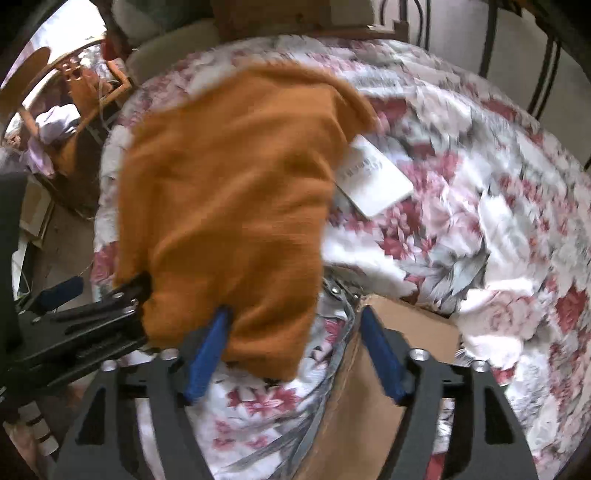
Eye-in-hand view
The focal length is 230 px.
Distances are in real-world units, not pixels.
**Question:** What's the as-the-crow-flies distance from the spot at pixel (220, 324) to the spot at pixel (218, 250)?
**Answer:** about 3.2 cm

**Question:** Which would the camera see as farther away: the spot at pixel (218, 250) or the spot at pixel (379, 292)?
**Answer:** the spot at pixel (379, 292)

**Question:** what depth is the spot at pixel (220, 324) at
**Answer:** about 8.7 cm

**Question:** what is distance of the spot at pixel (160, 363) to the camera
**Answer:** about 6.1 cm

